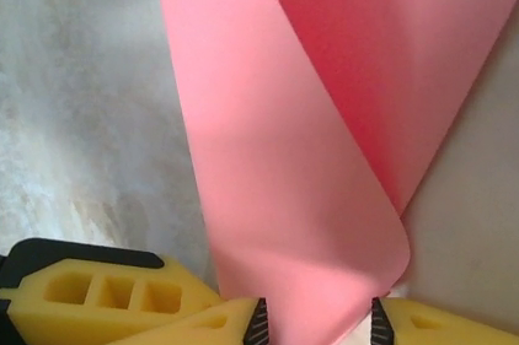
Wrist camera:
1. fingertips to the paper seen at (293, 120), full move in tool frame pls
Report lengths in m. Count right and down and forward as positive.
(-0.005, -0.034, 0.018)
